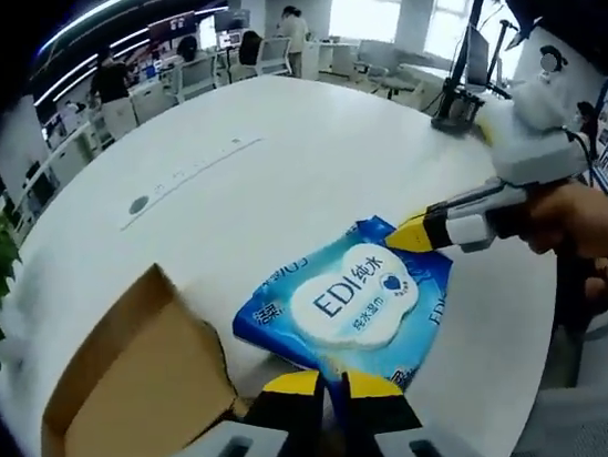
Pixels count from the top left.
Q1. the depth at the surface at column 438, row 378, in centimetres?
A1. 14.6 cm

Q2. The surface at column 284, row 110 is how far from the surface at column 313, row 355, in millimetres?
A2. 549 mm

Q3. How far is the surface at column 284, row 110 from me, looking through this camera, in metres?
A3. 0.524 m

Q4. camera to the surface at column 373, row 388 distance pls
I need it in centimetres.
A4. 7.5 cm

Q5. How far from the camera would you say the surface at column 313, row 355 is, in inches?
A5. 4.5 in

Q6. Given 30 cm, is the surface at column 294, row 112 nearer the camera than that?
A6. no

